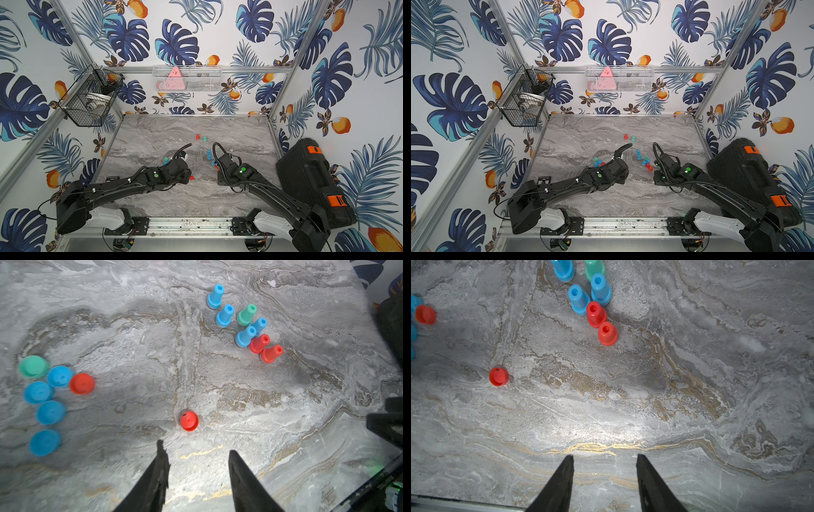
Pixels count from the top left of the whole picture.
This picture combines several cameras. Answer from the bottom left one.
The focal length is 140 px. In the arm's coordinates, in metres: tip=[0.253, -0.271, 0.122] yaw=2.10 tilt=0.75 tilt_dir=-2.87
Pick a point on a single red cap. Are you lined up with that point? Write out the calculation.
Single red cap: pixel (189, 420)
Spot straight below the gripper: (180, 437)
Error right in the image ≈ 0.012 m
Error up in the image ≈ 0.021 m
Image right, in the arm's axes = (cos(yaw), sin(yaw)) = (cos(2.10), sin(2.10)) = (-0.505, 0.863)
Image up, in the arm's axes = (-sin(yaw), cos(yaw)) = (-0.863, -0.505)
Move = error right · image right + error up · image up = 0.012 · (-0.505, 0.863) + 0.021 · (-0.863, -0.505) = (-0.024, 0.000) m
Goal = tip + move = (0.253, -0.271) + (-0.024, 0.000) = (0.229, -0.271) m
Distance to move = √((-0.024)² + 0.000²) = 0.024 m
Lined up (within 0.02 m)? 0.024 ≥ 0.02, so no
